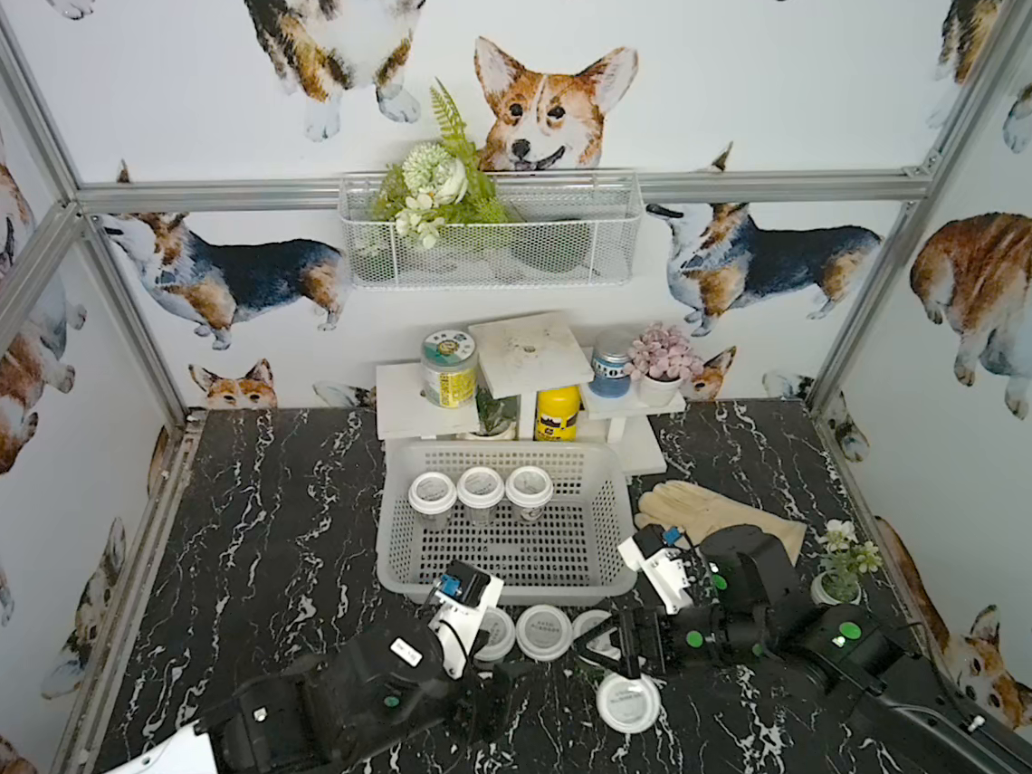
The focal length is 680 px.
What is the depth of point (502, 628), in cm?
88.3
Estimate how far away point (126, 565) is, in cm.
109.0
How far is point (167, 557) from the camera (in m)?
1.047
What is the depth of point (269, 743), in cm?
46.7
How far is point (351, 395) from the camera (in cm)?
125.7
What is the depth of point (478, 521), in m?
1.054
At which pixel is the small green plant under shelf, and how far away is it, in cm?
(496, 415), 112.1 cm
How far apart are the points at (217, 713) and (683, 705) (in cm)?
62.5
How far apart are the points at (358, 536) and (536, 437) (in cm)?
34.0
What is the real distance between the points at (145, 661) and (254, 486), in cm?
32.1
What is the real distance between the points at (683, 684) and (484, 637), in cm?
37.2
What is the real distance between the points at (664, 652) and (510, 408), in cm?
55.0
